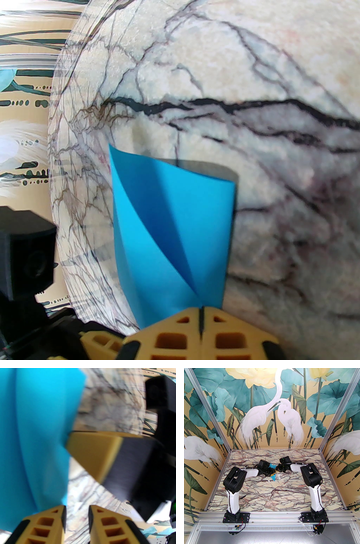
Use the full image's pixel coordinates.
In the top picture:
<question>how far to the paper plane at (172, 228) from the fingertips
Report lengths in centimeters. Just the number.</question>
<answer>3.4</answer>
